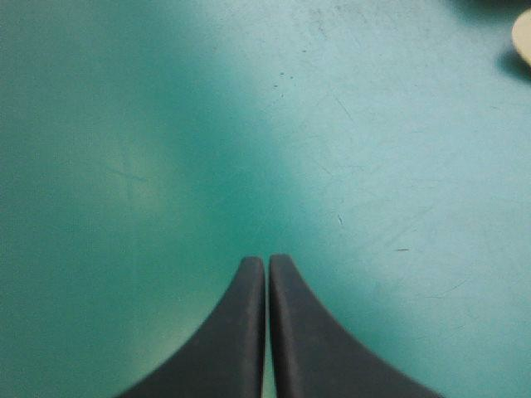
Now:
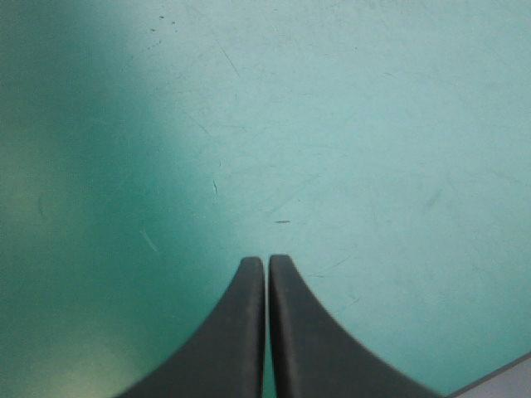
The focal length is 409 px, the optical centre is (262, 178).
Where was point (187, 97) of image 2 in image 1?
[309, 143]
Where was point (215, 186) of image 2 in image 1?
[340, 220]
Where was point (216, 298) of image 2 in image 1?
[350, 315]
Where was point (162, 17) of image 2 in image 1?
[282, 74]
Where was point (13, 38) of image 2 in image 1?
[168, 103]
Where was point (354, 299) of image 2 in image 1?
[472, 318]
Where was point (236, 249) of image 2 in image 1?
[363, 274]
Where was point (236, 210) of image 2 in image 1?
[359, 240]
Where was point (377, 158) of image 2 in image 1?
[487, 189]
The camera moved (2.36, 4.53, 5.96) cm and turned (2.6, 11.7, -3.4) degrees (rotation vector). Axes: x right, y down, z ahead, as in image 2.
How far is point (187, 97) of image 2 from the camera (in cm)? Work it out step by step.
Same point in image 1: (309, 143)
Lens distortion: small
Without the rotation = (309, 143) rotated by (-2.6, -11.7, 3.4) degrees = (227, 162)
Disparity in y = 162 - 97 = 65 px
Pixels from centre = 162 - 178 = -16 px
Depth = (focal length * move down - pixels from centre * move ahead) / disparity = (409 * 4.53 - (-16) * 5.96) / 65 = (1852.77 - (-95.36)) / 65 = 1948.13 / 65 = 30.0 cm
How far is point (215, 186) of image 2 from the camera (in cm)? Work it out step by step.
Same point in image 1: (340, 220)
Lens distortion: small
Without the rotation = (340, 220) rotated by (-2.6, -11.7, 3.4) degrees = (253, 240)
Disparity in y = 240 - 186 = 54 px
Pixels from centre = 240 - 178 = 62 px
Depth = (focal length * move down - pixels from centre * move ahead) / disparity = (409 * 4.53 - 62 * 5.96) / 54 = (1852.77 - 369.52) / 54 = 1483.25 / 54 = 27.5 cm
